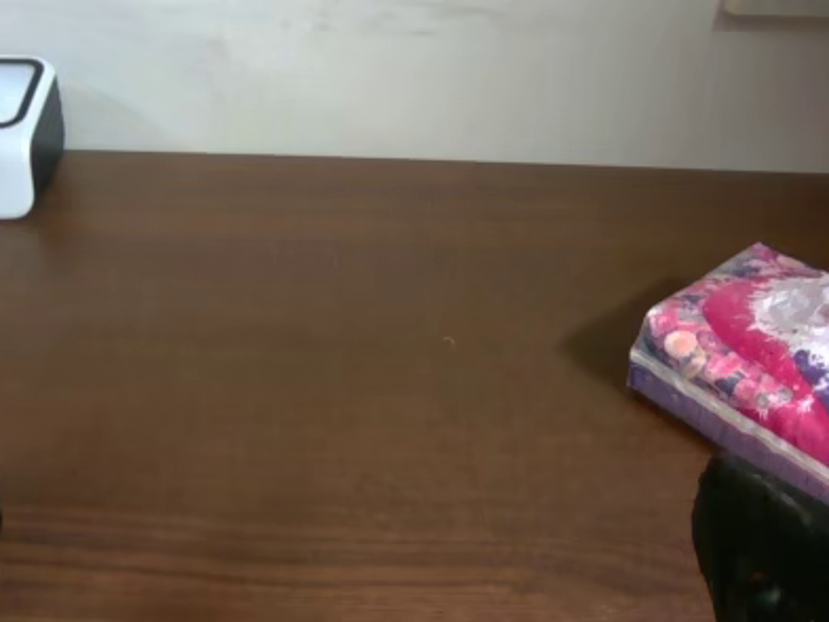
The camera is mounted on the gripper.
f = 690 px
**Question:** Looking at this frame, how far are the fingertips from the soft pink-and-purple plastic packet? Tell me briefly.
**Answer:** The soft pink-and-purple plastic packet is 28.8 cm away.

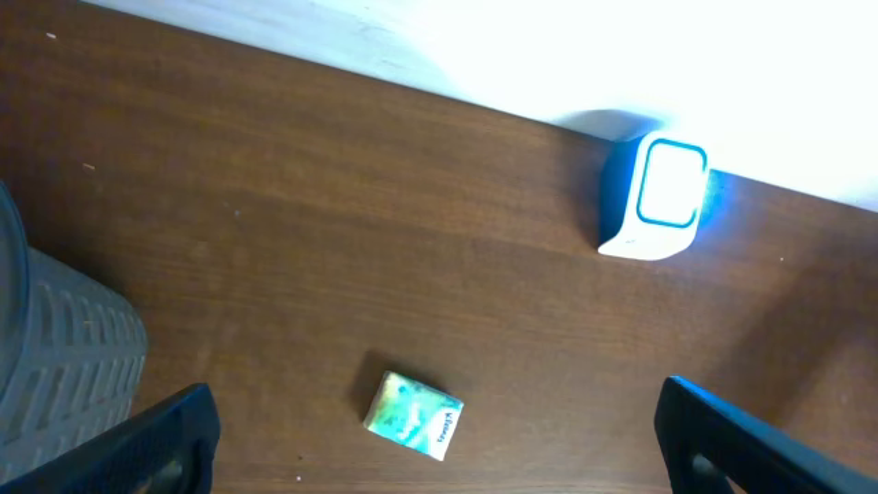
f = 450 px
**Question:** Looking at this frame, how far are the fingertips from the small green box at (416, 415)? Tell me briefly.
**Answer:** The small green box is 31.5 cm away.

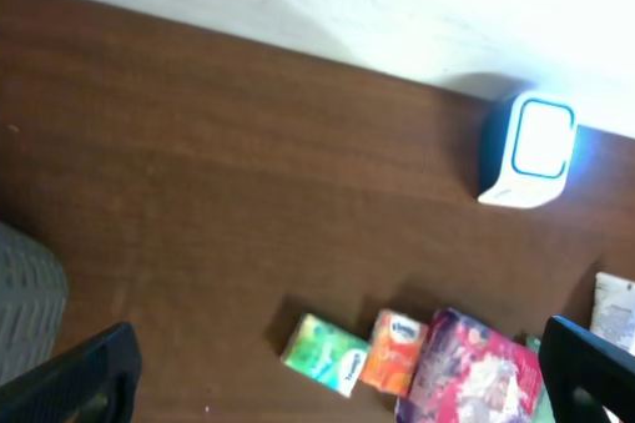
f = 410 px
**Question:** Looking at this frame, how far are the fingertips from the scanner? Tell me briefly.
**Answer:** The scanner is 42.7 cm away.

